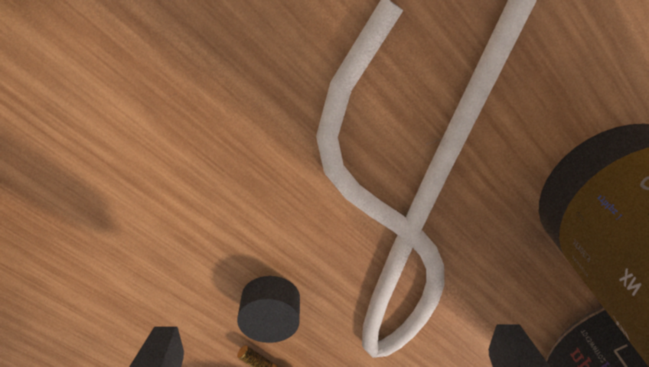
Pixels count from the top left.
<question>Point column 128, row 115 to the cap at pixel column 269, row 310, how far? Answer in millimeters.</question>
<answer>80 mm</answer>
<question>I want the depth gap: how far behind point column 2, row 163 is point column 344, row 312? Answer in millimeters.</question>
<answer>37 mm</answer>
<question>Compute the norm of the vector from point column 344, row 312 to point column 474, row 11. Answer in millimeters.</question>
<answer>118 mm</answer>
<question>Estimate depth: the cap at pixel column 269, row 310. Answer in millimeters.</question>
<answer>157 mm</answer>
